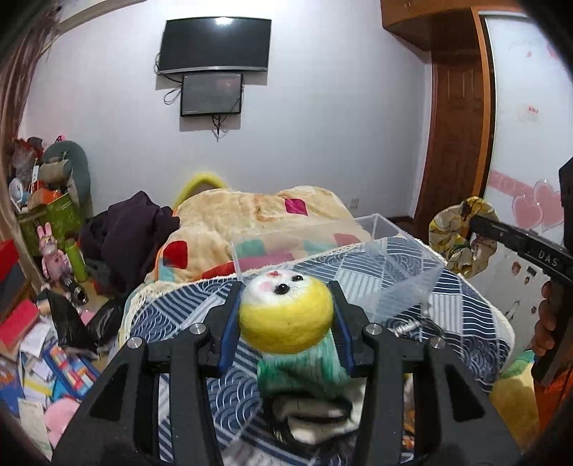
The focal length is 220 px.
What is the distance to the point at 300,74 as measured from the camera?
4.276 ft

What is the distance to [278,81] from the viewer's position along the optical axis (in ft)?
4.229

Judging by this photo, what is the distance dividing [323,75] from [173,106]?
1.113 meters

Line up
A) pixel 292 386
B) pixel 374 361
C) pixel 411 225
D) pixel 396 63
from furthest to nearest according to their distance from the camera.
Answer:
1. pixel 411 225
2. pixel 396 63
3. pixel 292 386
4. pixel 374 361

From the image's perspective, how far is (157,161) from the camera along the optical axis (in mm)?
1259

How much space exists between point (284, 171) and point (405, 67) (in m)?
1.686

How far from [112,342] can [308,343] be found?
2.031ft

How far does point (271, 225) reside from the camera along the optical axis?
2.348ft

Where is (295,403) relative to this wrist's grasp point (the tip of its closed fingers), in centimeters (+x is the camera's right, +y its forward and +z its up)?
(0.8, 1.0, -10.6)

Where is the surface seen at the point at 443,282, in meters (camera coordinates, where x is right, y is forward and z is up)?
(0.267, 0.298, -0.086)

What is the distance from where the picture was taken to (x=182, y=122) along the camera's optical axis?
1207mm

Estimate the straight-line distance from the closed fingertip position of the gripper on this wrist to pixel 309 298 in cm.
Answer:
4.0

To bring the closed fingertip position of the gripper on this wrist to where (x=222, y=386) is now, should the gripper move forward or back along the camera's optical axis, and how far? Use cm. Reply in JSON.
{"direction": "forward", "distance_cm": 5.6}

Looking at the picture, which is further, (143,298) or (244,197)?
(244,197)

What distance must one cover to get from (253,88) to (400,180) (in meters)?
1.694

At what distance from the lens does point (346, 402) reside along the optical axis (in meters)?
0.136

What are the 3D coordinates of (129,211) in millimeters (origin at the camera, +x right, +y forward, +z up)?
(-508, 580, 67)

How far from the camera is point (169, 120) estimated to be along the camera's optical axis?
46.05 inches

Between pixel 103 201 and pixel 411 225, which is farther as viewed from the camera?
pixel 411 225

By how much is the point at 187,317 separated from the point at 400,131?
2256 millimetres

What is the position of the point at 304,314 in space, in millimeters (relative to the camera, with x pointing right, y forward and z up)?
(7, 87, -35)

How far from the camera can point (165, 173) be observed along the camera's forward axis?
131.8 centimetres

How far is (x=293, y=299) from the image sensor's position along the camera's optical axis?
0.300 ft

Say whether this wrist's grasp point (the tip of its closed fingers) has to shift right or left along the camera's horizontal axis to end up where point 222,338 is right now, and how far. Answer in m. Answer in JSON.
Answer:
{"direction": "left", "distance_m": 0.023}

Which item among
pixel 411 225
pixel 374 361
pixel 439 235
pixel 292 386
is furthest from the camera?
pixel 411 225

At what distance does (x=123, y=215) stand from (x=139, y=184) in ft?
2.992
